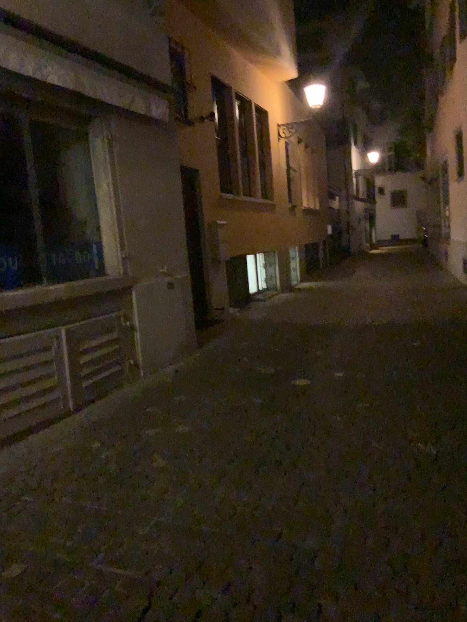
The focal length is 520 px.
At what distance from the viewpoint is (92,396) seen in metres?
4.77

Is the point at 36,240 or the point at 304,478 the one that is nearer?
the point at 304,478

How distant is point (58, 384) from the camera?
433cm

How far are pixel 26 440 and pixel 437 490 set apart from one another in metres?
2.85

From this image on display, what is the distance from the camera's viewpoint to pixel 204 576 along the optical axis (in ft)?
7.58

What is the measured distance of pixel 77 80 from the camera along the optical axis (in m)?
4.36

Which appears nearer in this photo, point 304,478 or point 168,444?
point 304,478

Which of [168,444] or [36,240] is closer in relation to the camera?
[168,444]

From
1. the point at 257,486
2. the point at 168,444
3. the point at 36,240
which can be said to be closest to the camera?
the point at 257,486

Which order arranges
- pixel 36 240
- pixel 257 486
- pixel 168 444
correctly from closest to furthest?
pixel 257 486
pixel 168 444
pixel 36 240

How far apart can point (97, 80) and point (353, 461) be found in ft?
12.5

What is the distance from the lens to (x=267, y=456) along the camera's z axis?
346cm

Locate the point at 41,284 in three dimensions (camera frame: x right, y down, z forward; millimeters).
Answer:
(-1630, -170, 4418)

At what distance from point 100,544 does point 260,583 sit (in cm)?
84

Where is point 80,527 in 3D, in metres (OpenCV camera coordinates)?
(-0.80, 1.17, 2.71)

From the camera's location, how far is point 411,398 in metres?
4.29

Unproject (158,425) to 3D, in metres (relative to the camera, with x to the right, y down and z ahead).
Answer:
(-0.59, 0.96, 4.09)

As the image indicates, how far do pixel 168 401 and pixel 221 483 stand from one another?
1.63 metres

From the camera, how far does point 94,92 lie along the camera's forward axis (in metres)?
4.57

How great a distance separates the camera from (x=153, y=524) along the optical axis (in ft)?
8.91

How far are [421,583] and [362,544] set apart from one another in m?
0.34

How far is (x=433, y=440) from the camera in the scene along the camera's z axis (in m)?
3.54

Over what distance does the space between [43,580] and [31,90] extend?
355cm
